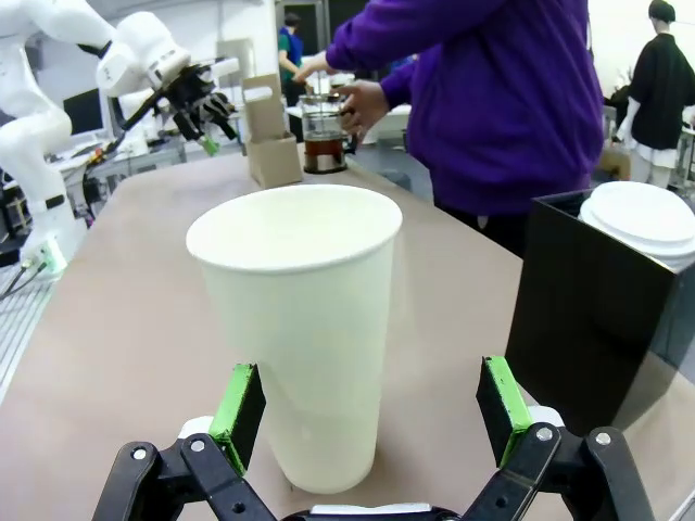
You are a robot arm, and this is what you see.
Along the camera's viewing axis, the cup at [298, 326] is 13.6 centimetres out.
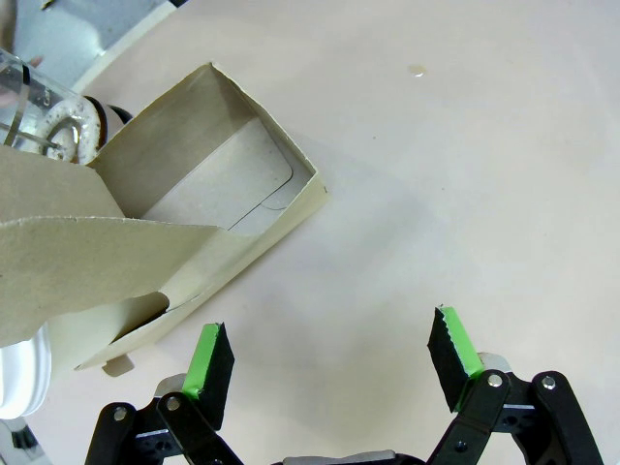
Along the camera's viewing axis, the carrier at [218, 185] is 25.8 centimetres out.
